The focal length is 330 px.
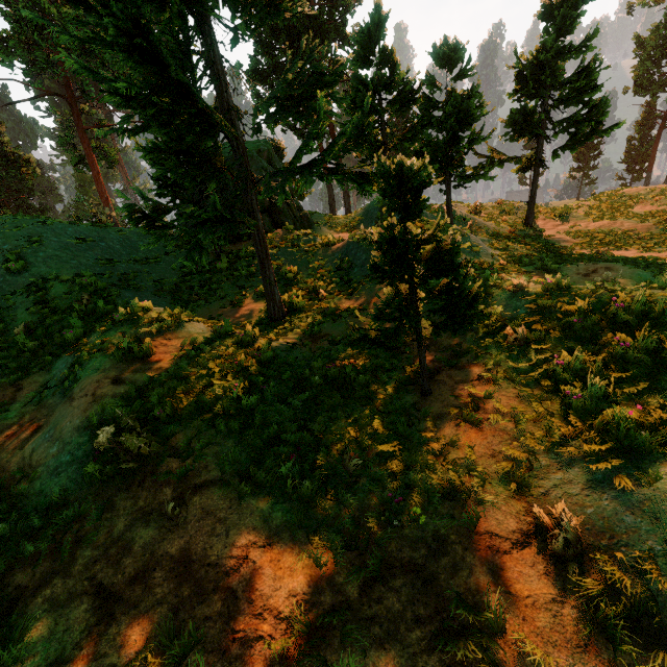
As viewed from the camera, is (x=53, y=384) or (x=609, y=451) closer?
(x=609, y=451)

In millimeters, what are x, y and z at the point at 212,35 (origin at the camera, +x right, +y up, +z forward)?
(-2231, 5468, 6129)

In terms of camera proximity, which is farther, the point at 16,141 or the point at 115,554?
the point at 16,141

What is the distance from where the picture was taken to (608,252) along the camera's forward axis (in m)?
14.8

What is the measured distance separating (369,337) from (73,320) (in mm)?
7150

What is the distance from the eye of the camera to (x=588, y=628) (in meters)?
2.58

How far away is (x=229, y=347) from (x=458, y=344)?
15.5 ft

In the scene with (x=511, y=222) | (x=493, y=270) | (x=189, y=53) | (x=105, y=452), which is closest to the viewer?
(x=105, y=452)

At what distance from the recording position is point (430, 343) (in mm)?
7109

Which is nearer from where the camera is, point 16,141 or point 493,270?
point 493,270

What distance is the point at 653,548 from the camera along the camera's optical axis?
274 centimetres

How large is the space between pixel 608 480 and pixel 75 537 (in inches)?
231

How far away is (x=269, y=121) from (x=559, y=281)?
7.03 metres

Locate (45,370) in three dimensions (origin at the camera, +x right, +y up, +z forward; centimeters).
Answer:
(-659, -85, 763)

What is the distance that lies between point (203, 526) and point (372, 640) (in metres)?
2.07

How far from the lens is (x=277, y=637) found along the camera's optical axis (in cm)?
284

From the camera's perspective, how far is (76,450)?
16.3ft

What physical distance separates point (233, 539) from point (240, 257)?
36.8 feet

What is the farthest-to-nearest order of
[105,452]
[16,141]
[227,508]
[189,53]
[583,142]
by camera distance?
[16,141], [583,142], [189,53], [105,452], [227,508]

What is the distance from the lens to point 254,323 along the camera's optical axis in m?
9.72

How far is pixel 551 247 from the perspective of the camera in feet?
53.8

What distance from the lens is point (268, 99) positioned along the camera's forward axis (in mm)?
7758

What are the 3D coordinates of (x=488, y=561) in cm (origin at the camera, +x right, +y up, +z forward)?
(150, -221, 324)
